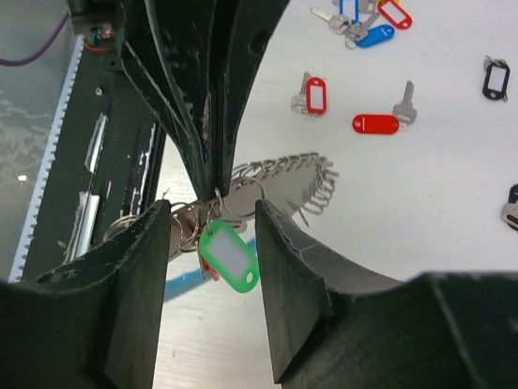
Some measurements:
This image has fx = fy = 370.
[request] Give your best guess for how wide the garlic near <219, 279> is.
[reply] There isn't a garlic in this view.
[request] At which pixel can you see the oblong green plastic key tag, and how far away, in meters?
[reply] <229, 258>, 0.186 metres
